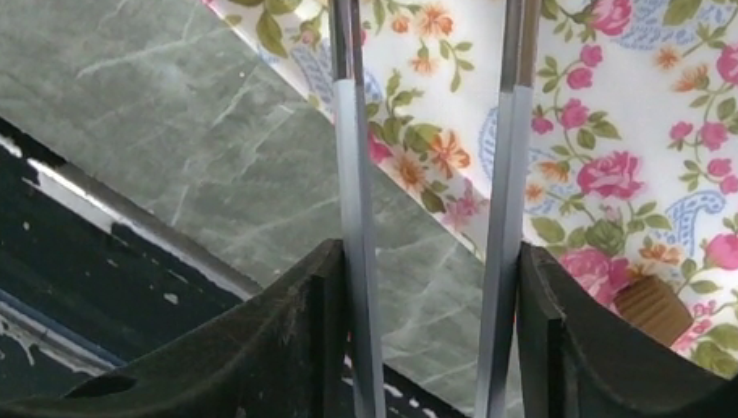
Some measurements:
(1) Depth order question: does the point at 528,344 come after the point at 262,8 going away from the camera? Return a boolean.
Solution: False
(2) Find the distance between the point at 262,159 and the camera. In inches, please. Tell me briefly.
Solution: 9.2 in or so.
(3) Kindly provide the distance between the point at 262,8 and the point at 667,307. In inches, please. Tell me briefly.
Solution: roughly 6.1 in
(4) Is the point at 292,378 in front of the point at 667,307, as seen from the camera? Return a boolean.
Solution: True
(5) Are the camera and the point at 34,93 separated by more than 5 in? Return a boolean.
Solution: True
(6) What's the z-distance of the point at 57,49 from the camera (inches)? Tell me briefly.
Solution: Close to 8.8 in.
